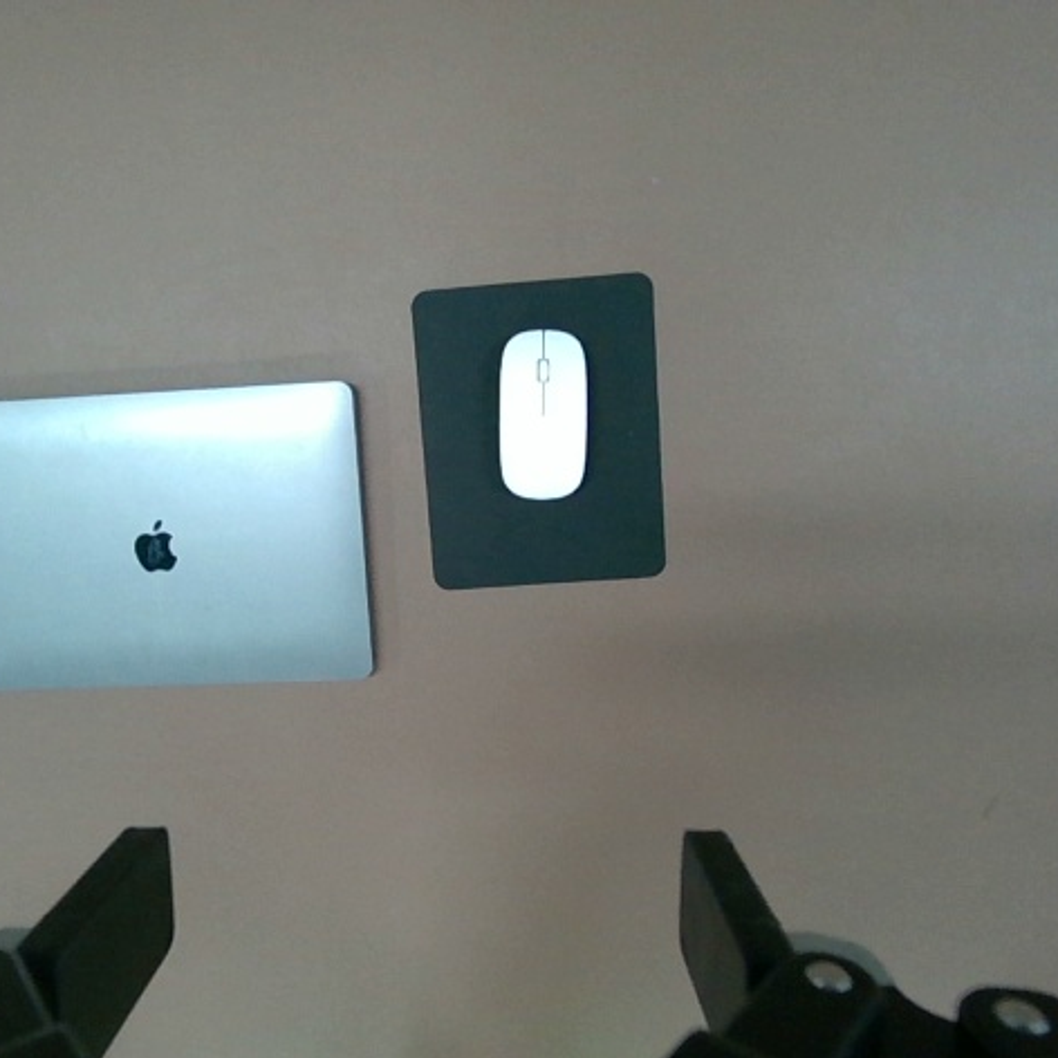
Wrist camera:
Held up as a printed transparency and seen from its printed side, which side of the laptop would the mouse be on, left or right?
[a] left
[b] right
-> b
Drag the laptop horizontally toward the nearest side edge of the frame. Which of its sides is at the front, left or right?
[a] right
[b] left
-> b
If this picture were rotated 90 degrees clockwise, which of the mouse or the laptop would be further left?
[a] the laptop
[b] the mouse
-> a
